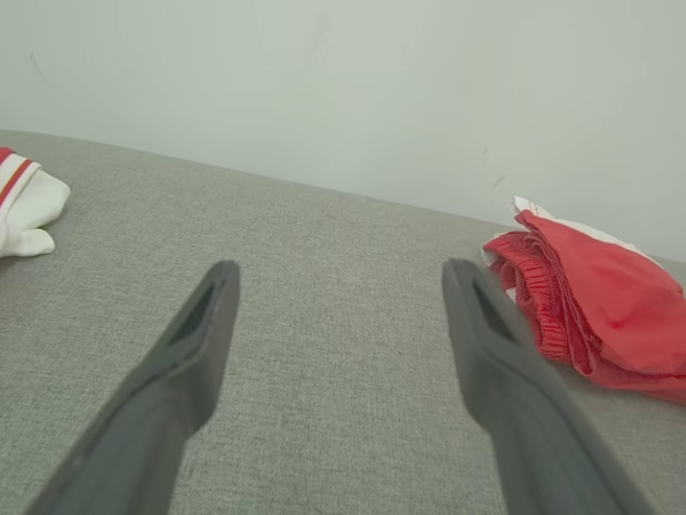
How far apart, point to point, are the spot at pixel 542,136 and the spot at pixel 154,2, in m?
0.502 m
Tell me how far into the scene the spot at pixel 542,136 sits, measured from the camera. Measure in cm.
66.0 cm
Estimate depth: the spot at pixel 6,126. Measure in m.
0.627 m
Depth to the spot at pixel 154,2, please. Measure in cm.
57.4 cm
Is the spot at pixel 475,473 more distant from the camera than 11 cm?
yes
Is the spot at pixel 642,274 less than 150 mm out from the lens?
no
